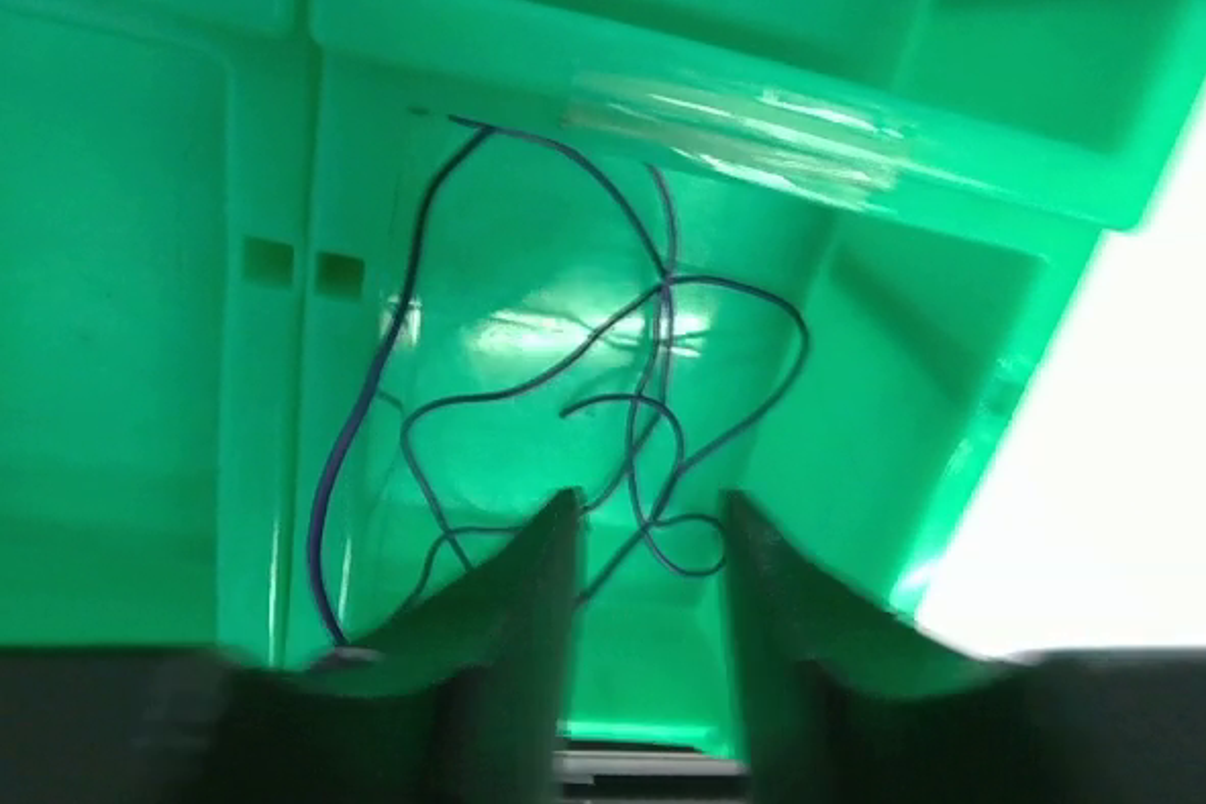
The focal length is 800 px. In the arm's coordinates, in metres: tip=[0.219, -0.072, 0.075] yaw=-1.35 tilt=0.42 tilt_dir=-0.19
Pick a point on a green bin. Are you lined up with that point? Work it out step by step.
Green bin: pixel (166, 319)
Where the gripper would land: (606, 357)
Gap right in the image ~ -0.103 m
Gap up in the image ~ 0.017 m
Image right, in the arm's axes = (cos(yaw), sin(yaw)) = (cos(-1.35), sin(-1.35)) = (0.219, -0.976)
Image up, in the arm's axes = (-sin(yaw), cos(yaw)) = (0.976, 0.219)
Move = gap right * image right + gap up * image up = -0.103 * (0.219, -0.976) + 0.017 * (0.976, 0.219) = (-0.006, 0.104) m
New position = tip + move = (0.219, -0.072) + (-0.006, 0.104) = (0.213, 0.032) m
Distance to move = sqrt((-0.006)**2 + 0.104**2) = 0.104 m
Lined up (within 0.02 m)? 0.104 >= 0.02, so no
